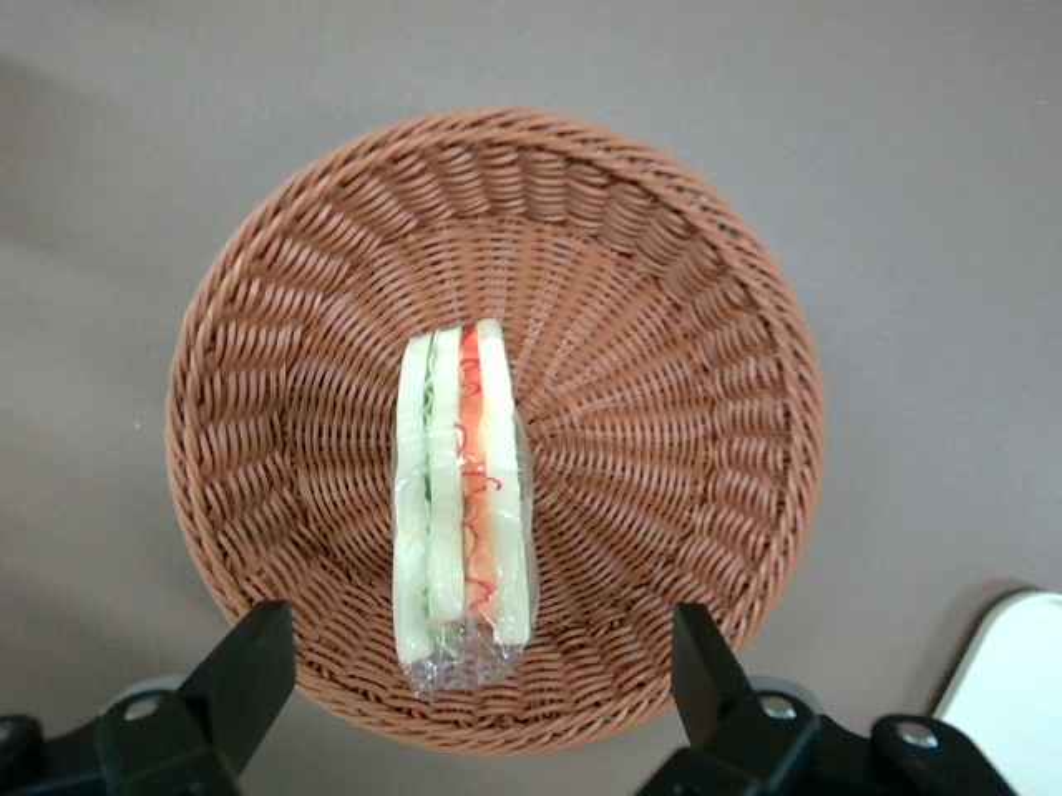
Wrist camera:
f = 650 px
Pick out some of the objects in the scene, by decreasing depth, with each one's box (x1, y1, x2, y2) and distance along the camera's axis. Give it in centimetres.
1. white plastic object: [934, 592, 1062, 796]; 36.3 cm
2. brown wicker basket: [168, 109, 821, 753]; 32.1 cm
3. wrapped sandwich: [393, 320, 538, 693]; 23.0 cm

